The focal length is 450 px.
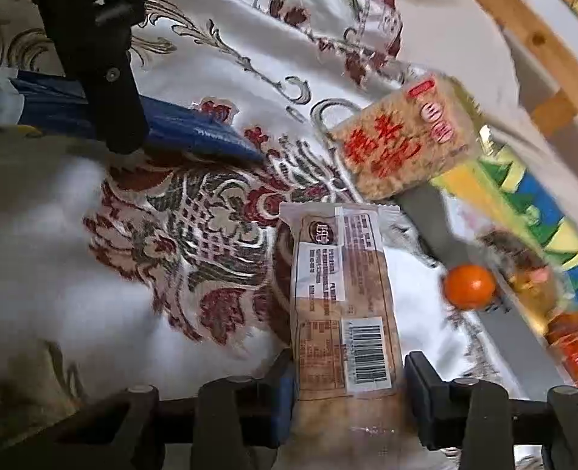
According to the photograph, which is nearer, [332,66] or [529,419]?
[529,419]

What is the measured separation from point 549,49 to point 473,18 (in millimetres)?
131

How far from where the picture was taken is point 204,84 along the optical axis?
26.7 cm

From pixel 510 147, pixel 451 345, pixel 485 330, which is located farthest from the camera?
pixel 510 147

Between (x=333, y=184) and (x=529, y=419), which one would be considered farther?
(x=333, y=184)

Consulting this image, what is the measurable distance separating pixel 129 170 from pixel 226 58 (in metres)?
0.14

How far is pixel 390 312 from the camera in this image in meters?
0.14

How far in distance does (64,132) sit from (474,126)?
0.26 m

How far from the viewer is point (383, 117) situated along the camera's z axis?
33.3 centimetres

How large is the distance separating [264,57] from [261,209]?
6.70 inches

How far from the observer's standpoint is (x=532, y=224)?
45.7 cm

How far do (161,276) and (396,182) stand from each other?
19.2cm

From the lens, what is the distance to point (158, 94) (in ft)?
0.80

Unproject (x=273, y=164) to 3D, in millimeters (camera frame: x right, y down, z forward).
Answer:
(-9, -40, 258)

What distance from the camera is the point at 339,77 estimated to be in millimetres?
387

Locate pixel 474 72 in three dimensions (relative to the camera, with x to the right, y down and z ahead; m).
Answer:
(0.252, -0.230, 0.567)

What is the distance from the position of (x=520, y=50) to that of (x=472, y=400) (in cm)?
69.2

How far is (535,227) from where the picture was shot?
17.89 inches

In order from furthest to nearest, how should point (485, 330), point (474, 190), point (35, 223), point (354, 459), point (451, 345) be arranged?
point (474, 190), point (485, 330), point (451, 345), point (35, 223), point (354, 459)

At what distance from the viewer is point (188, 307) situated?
0.615 ft

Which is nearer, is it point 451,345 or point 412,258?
point 451,345

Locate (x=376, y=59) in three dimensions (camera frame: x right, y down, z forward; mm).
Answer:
(90, -191, 463)

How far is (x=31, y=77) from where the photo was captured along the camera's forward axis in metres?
0.15
